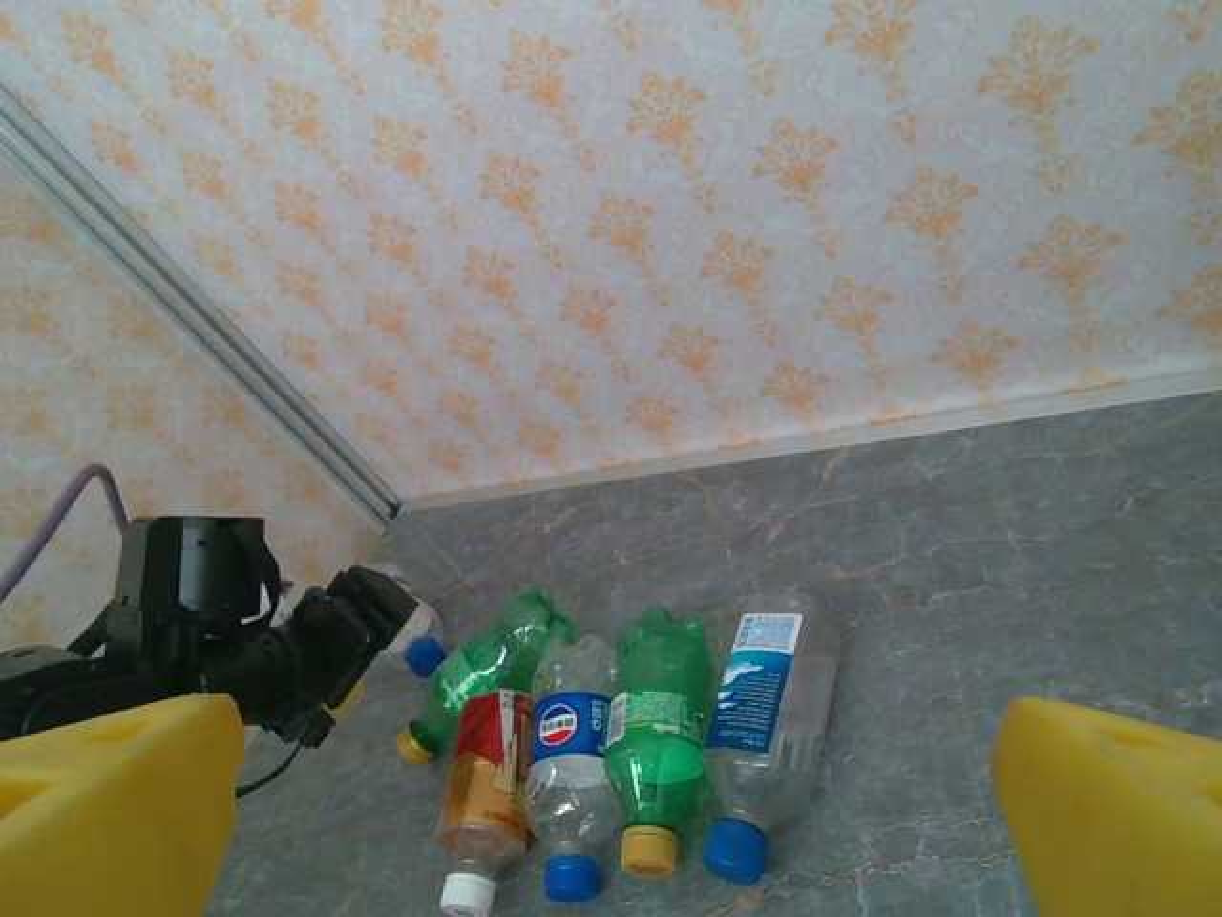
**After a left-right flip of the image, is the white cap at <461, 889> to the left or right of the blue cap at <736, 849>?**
right

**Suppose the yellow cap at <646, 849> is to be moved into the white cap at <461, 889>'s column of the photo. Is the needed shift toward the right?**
no

